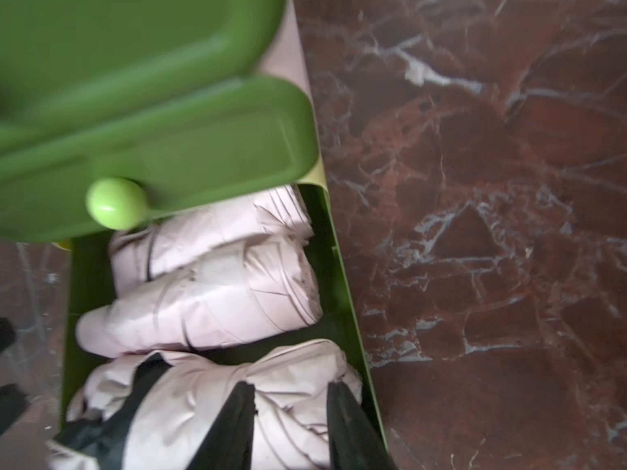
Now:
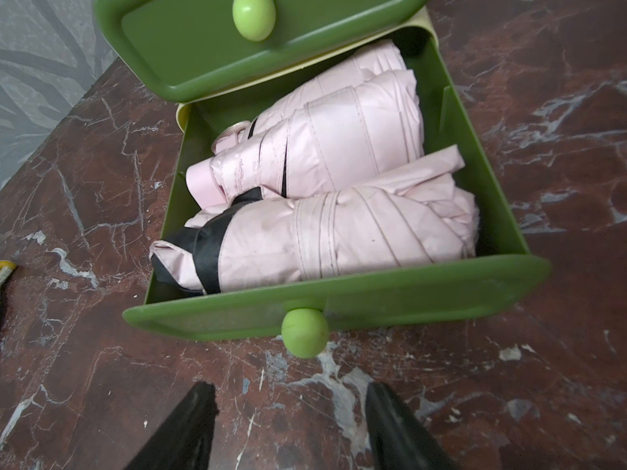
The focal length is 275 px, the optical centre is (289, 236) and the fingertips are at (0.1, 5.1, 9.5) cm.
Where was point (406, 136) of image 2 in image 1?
[298, 310]
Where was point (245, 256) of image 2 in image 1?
out of view
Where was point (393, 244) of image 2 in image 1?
[284, 459]
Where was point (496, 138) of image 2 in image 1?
[385, 254]
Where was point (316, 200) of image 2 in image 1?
[216, 399]
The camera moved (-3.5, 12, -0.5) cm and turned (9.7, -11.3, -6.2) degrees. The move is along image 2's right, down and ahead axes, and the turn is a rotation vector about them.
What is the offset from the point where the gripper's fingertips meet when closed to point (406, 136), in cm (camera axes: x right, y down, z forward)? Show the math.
In image 1: (298, 310)
Lens distortion: small
With the camera's turn undone = (298, 310) rotated by (-9.7, 11.3, 6.2) degrees = (344, 369)
Shift in y = 369 - 136 = 233 px
Pixels from centre = 369 - 236 = 133 px
Depth = (focal length × move down - pixels from centre × move ahead) / shift = (275 × 12 - 133 × (-0.5)) / 233 = (3300 - (-66.5)) / 233 = 3366.5 / 233 = 14.4 cm
Right of the camera ≈ 6.2 cm
Down from the camera ≈ -4.9 cm
Offset = (right, down, depth) - fingertips = (6.2, -4.9, 14.4) - (0.1, 5.1, 9.5) = (6.1, -10.0, 4.9) cm
Between the fingers? no
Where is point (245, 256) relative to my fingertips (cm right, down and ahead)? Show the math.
In image 1: out of view, so can't triangulate
Depth ≈ 13.8 cm
Right of the camera = (x - centre x) × depth / focal length = (245 - 289) × 13.8 / 275 = -2.2 cm
Down from the camera = (y - centre y) × depth / focal length = (256 - 236) × 13.8 / 275 = 1.0 cm
Offset = (right, down, depth) - fingertips = (-2.2, 1.0, 13.8) - (0.1, 5.1, 9.5) = (-2.3, -4.1, 4.3) cm
Between the fingers? no
